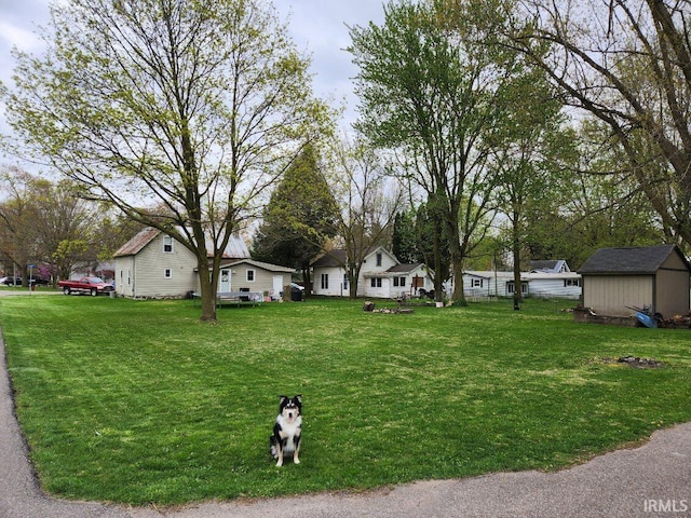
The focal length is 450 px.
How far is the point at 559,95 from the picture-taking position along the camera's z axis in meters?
10.4

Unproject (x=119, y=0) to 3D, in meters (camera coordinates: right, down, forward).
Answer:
(-8.42, -9.63, 16.94)

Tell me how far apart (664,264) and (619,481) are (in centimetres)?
1867

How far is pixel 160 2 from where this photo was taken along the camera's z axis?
17.0 metres

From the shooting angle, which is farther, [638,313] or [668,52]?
[638,313]

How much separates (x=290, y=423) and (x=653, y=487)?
11.5ft

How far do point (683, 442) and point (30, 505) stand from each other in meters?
6.91

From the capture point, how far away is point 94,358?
34.7 feet

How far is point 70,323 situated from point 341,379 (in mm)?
13792

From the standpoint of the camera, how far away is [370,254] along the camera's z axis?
135 feet

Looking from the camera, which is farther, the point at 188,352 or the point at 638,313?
the point at 638,313

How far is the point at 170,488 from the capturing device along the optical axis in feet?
13.8

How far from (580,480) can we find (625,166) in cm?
883

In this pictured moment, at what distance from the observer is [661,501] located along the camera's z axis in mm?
4016

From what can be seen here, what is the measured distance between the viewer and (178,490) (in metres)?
4.18

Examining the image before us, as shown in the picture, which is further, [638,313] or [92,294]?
[92,294]

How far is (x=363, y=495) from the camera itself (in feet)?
13.5

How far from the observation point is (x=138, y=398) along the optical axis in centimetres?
721

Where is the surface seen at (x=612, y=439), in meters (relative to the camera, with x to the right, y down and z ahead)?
(3.21, 2.17, 5.46)

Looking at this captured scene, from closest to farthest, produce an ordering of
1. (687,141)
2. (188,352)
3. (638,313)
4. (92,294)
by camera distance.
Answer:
(687,141) < (188,352) < (638,313) < (92,294)

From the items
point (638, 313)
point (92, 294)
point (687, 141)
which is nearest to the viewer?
point (687, 141)

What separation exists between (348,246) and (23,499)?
32311mm

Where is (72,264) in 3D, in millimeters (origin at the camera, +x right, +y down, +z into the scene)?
(-33235, 724, 55438)
